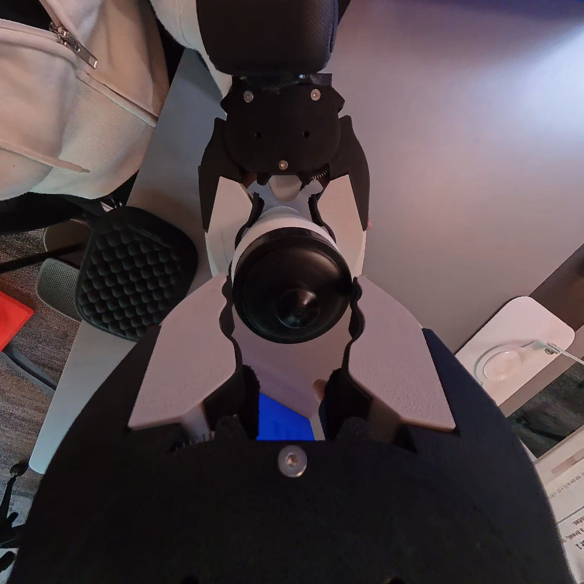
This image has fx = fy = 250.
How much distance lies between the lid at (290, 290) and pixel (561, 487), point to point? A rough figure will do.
roughly 42 cm
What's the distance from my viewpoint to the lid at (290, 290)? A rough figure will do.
That's 12 cm.
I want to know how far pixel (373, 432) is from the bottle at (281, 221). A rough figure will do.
About 11 cm apart.
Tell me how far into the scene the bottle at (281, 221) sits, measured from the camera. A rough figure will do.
It's roughly 14 cm from the lens.
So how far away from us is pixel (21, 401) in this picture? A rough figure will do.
Estimated at 127 cm.
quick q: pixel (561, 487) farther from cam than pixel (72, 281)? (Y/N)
N
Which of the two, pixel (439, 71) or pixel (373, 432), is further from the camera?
Farther: pixel (439, 71)
